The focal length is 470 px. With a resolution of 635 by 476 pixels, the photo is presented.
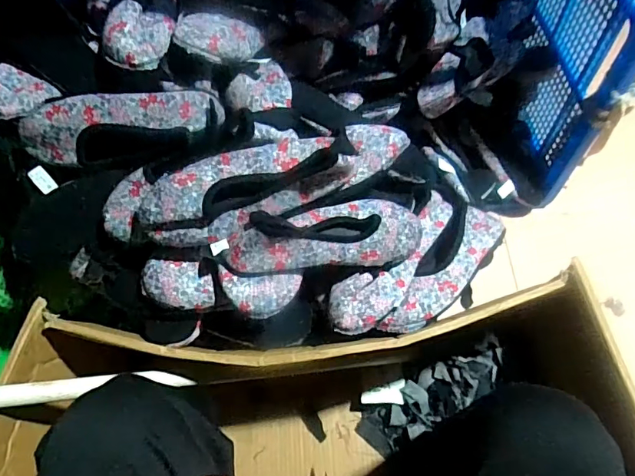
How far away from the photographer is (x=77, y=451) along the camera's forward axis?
37.1 centimetres

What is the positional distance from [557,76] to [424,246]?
54.5cm

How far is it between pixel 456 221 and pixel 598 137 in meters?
0.37

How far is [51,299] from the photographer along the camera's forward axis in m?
0.80

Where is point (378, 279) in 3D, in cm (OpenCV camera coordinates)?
(8.2, 5.5, 62.5)

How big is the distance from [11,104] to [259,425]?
603 millimetres

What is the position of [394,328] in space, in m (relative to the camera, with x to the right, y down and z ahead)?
(0.101, 0.119, 0.618)

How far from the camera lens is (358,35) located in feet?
2.73

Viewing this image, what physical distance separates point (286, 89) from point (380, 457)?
592mm

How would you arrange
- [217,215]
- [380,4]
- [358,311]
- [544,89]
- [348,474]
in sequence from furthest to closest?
[544,89], [380,4], [348,474], [358,311], [217,215]

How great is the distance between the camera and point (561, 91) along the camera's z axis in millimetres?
938

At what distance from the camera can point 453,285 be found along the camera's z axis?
0.64 m

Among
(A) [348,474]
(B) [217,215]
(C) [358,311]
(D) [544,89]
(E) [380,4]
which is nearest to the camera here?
(B) [217,215]

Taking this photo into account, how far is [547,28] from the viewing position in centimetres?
95.7

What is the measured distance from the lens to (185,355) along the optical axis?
1.939 feet

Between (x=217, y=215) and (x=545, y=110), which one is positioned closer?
(x=217, y=215)

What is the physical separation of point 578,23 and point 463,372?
669mm

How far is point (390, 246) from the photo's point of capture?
1.984 ft

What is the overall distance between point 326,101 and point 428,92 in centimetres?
17.4

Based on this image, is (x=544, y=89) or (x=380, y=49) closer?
(x=380, y=49)

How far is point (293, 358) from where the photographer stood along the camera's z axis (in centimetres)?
58.6

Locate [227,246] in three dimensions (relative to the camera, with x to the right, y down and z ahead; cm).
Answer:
(-10.6, 1.0, 56.0)
